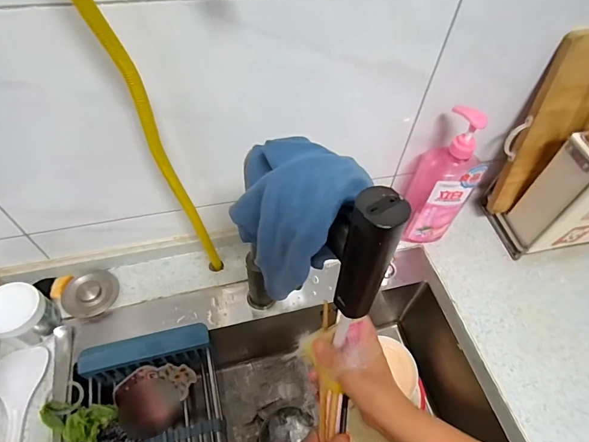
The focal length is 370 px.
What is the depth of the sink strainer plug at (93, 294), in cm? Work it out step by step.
Edges: (61, 294), (118, 294)
Real span ≈ 9.5 cm
Span in the image = 118 - 61 = 57 px
Depth = focal length · real span / span in the image = 370 · 9.5 / 57 = 61.7 cm
